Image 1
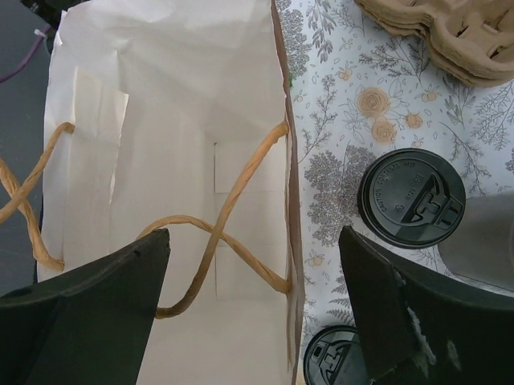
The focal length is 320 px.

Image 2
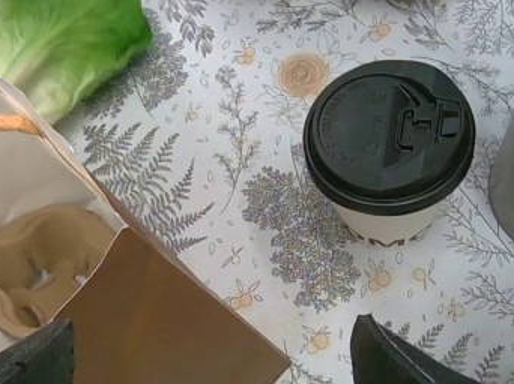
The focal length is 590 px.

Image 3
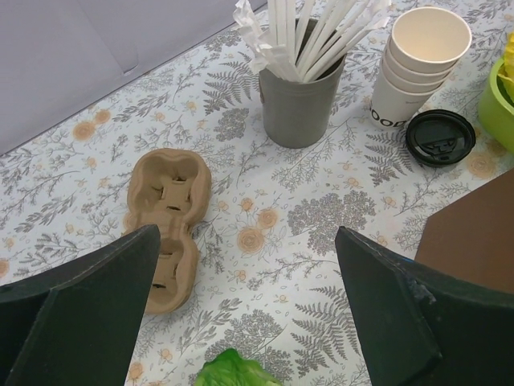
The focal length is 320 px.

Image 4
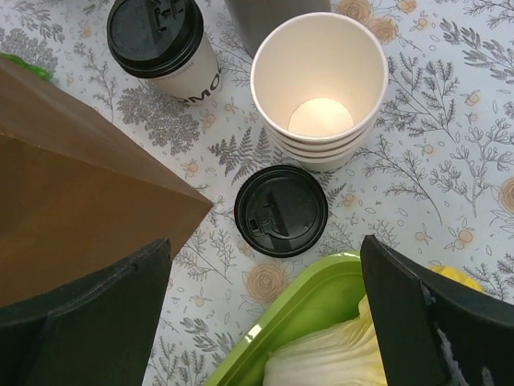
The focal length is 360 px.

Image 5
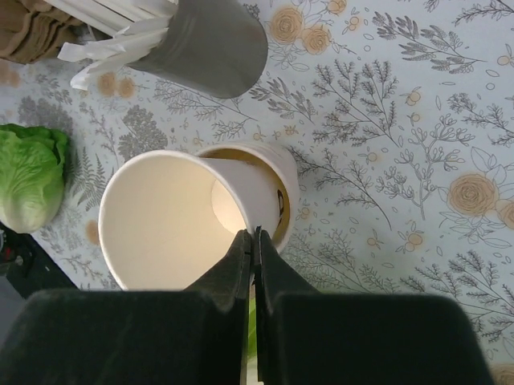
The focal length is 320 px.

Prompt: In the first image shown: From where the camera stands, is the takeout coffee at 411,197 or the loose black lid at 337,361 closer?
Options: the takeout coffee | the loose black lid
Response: the takeout coffee

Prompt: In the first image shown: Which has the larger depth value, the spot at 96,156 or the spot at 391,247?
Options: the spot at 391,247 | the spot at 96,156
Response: the spot at 391,247

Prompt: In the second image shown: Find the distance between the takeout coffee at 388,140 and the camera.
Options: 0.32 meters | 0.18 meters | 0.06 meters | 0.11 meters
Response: 0.32 meters

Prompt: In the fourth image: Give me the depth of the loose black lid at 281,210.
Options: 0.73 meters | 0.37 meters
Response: 0.37 meters

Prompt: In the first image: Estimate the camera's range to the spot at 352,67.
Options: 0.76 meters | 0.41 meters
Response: 0.41 meters

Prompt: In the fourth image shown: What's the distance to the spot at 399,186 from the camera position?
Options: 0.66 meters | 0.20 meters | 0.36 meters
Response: 0.36 meters

